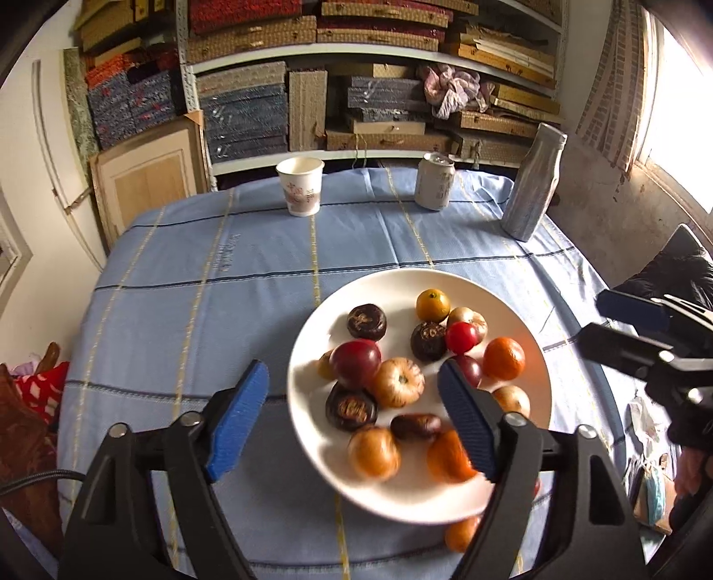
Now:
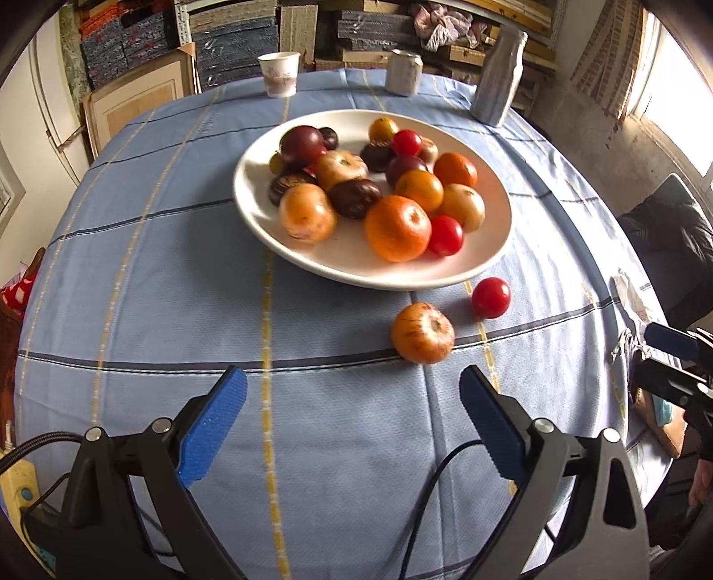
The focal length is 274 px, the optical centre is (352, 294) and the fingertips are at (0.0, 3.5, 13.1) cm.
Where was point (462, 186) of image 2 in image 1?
[510, 384]
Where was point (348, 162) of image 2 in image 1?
[406, 379]
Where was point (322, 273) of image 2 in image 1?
[389, 518]
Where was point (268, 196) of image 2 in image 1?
[324, 412]
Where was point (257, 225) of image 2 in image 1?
[322, 465]
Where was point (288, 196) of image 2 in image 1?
[356, 442]
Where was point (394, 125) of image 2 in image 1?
[444, 298]
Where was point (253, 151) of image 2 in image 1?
[299, 348]
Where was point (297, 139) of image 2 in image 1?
[354, 361]
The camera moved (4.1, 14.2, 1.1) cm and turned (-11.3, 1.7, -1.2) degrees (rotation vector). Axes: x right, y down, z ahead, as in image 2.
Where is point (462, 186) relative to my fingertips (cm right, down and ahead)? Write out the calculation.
Match in image 1: (510, 384)
Lens distortion: too large to triangulate
Estimated depth ≈ 20.7 cm
Right of the camera ≈ 9.3 cm
Down from the camera ≈ -9.2 cm
Offset = (right, down, depth) - fingertips = (9.3, -9.2, 20.7) - (0.0, 3.5, 13.1) = (9.3, -12.7, 7.6) cm
Would the fingertips close on that exact spot? no
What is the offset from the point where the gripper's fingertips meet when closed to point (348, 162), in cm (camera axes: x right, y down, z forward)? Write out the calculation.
Match in image 1: (406, 379)
Lens distortion: too large to triangulate
Estimated depth ≈ 22.1 cm
Right of the camera ≈ -0.4 cm
Down from the camera ≈ -11.6 cm
Offset = (right, down, depth) - fingertips = (-0.4, -11.6, 22.1) - (0.0, 3.5, 13.1) = (-0.4, -15.1, 9.0) cm
Would the fingertips close on that exact spot? no
